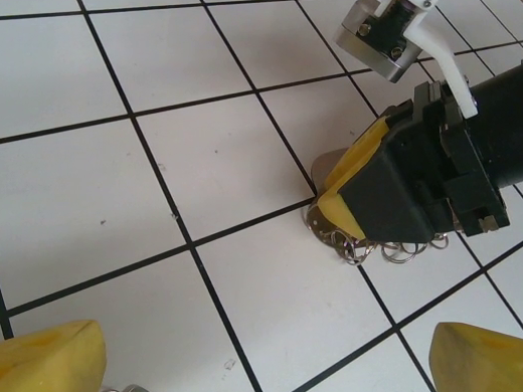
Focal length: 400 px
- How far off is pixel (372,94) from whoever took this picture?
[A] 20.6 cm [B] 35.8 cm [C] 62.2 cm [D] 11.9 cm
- B
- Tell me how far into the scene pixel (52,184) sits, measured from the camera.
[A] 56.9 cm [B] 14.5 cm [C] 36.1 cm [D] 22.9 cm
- D
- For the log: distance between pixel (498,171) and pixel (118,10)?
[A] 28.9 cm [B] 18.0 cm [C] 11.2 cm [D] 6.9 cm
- A
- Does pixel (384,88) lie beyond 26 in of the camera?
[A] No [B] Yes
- A
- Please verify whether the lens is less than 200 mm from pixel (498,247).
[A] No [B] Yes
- A
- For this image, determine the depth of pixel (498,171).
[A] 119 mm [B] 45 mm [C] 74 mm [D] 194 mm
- D
